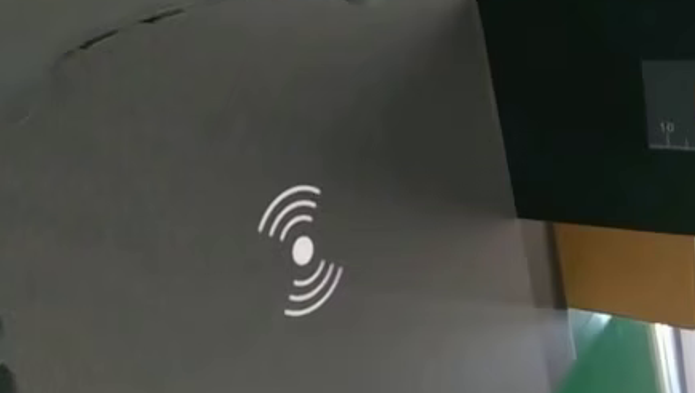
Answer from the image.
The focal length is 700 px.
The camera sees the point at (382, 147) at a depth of 0.311 m.
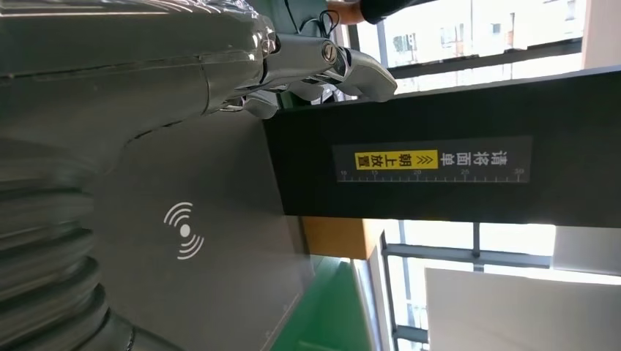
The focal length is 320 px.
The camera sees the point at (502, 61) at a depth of 2.465 m.
